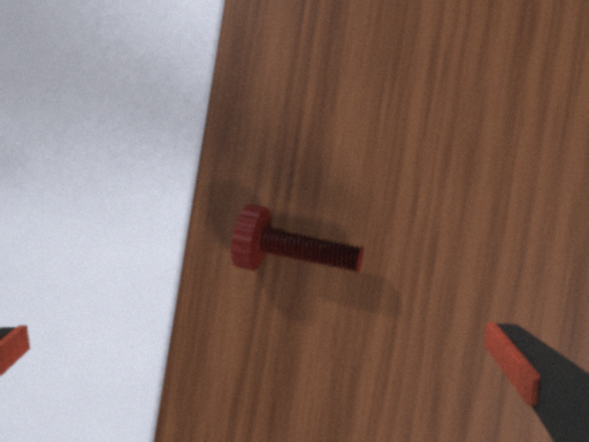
- What's the depth to the spot at pixel (x=180, y=174) in mm? No need to be exact.
- 178mm.
- what is distance of the bolt near (x=265, y=239) to the camera
[mm] No need to be exact.
- 155mm.
- How far from the camera would you say the spot at pixel (x=433, y=409) is in mm? No need to be exact.
- 155mm.
